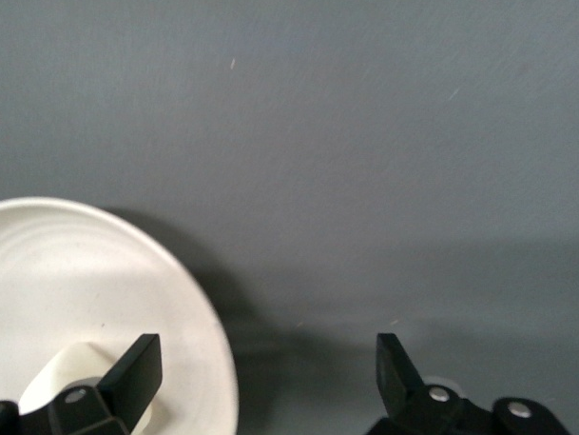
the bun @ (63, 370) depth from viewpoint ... 8.5 in
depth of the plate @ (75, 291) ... 8.5 in
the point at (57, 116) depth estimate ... 8.2 in
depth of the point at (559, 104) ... 6.8 in
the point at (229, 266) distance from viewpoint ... 8.1 in
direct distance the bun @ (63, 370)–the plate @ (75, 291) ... 1.9 in
